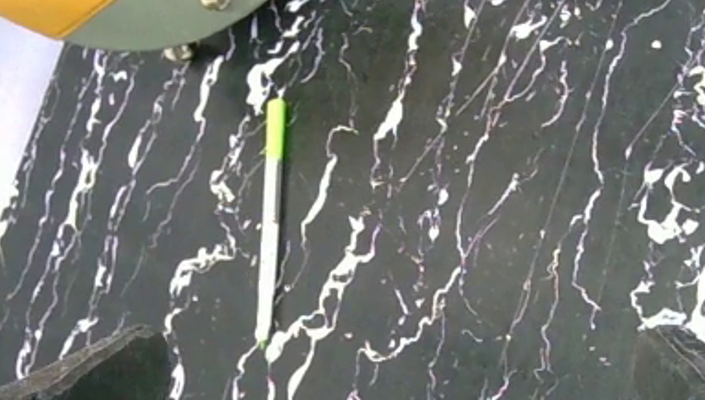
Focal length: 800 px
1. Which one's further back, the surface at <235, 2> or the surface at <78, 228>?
surface at <78, 228>
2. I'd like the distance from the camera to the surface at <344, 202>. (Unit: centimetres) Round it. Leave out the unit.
51
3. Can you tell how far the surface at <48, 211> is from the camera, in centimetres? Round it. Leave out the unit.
70
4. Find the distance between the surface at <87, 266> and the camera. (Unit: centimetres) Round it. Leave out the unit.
65
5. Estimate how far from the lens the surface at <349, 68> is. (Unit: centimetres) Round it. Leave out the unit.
54
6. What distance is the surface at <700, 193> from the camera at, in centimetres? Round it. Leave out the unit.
38
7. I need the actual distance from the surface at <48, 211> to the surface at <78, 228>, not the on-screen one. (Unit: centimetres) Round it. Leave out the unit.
5
